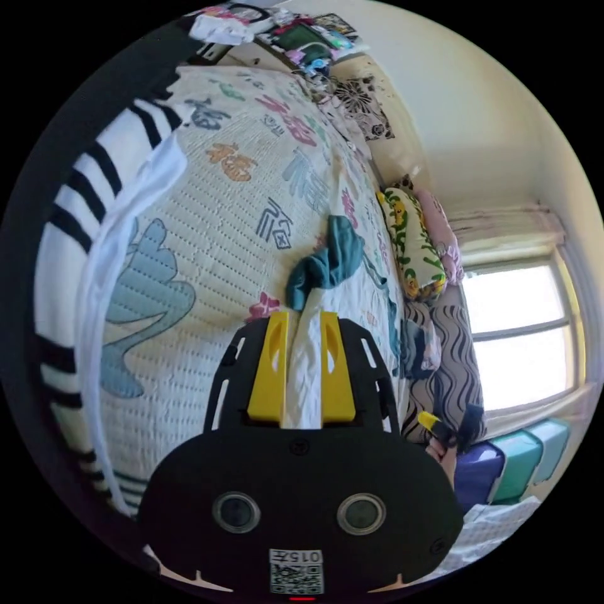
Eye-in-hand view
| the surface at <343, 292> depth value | 371 millimetres |
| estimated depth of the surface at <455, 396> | 903 millimetres |
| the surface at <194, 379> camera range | 130 millimetres |
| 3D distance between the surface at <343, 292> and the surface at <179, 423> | 348 millimetres |
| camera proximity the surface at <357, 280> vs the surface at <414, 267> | The surface at <357, 280> |
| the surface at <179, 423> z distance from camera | 109 millimetres |
